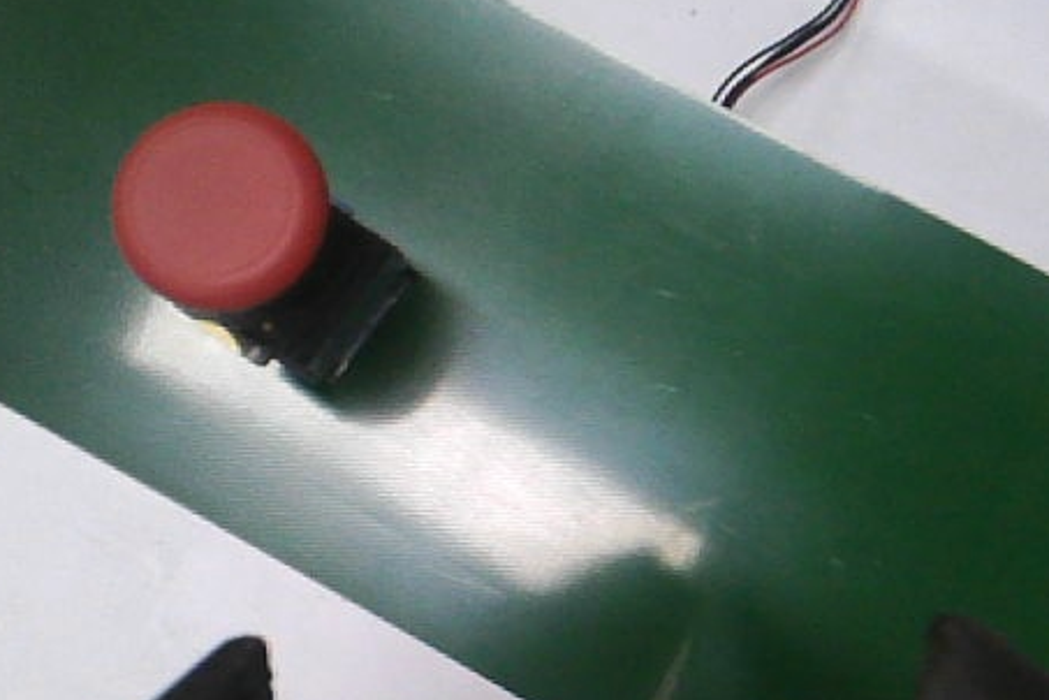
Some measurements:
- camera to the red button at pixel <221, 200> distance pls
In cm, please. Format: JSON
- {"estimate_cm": 18.6}
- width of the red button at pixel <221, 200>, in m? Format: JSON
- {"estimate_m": 0.034}
